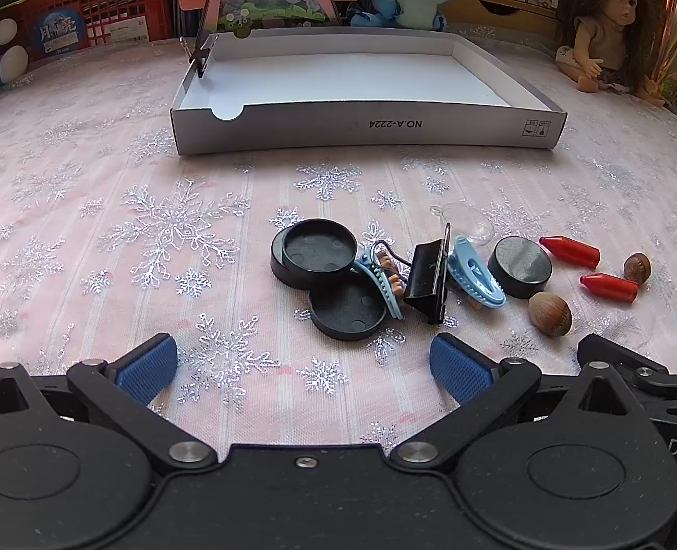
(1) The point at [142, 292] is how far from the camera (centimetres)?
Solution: 16.9
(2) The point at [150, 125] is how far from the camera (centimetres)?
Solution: 27.2
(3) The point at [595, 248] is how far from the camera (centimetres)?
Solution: 19.8
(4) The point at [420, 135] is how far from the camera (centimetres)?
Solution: 25.9
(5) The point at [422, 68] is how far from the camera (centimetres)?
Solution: 38.5
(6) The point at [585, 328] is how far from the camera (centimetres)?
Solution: 17.2
